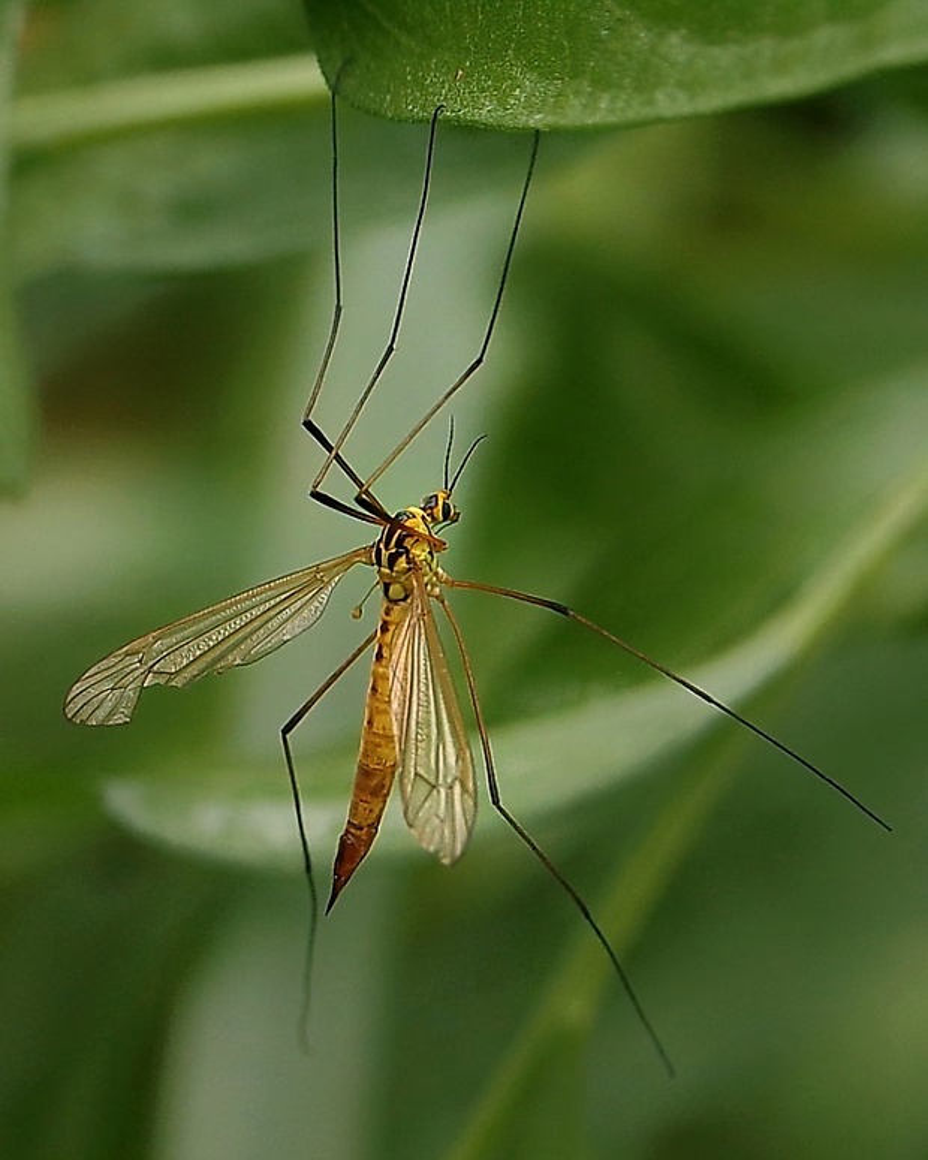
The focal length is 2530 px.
### What's the biggest dimension of the crane fly?
4.9cm

### I'd like to know the width of the crane fly.
3.3cm

### Let me know the depth of the crane fly.
12.5cm

